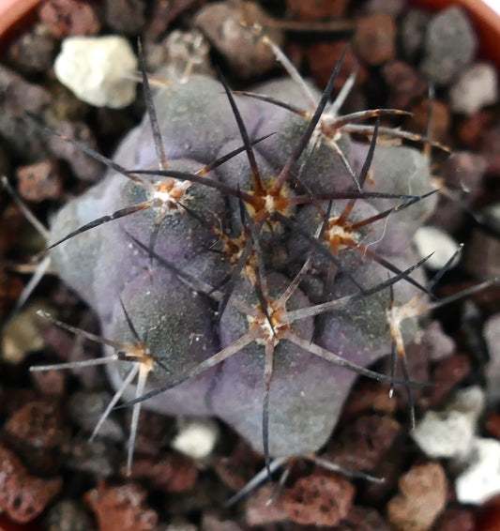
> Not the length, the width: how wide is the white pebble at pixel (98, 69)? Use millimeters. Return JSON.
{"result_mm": 9}
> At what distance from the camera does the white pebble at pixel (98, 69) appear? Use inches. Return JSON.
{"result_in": 4.6}
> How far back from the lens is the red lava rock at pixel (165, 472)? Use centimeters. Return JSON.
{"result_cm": 11.5}
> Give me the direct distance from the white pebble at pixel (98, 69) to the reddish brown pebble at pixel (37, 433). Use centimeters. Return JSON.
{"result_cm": 4.5}
